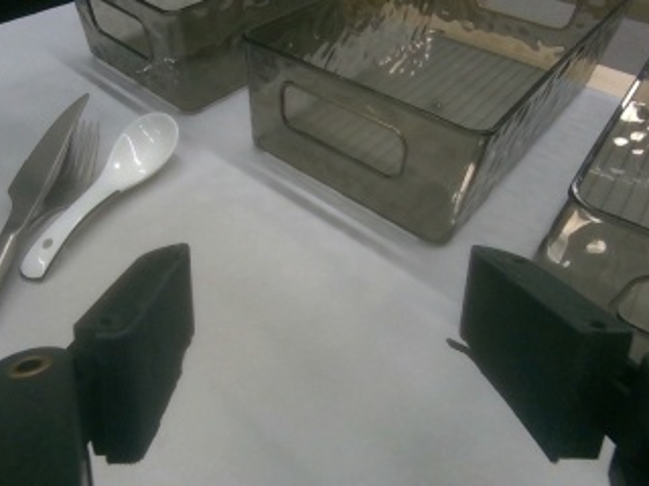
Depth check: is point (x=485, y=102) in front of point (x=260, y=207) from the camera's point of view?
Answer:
no
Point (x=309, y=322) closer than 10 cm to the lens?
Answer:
no
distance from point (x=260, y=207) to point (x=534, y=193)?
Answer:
approximately 17 cm
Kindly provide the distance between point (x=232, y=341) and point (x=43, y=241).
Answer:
approximately 12 cm
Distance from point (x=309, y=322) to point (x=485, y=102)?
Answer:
approximately 25 cm
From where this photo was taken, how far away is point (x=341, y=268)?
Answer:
approximately 24 cm
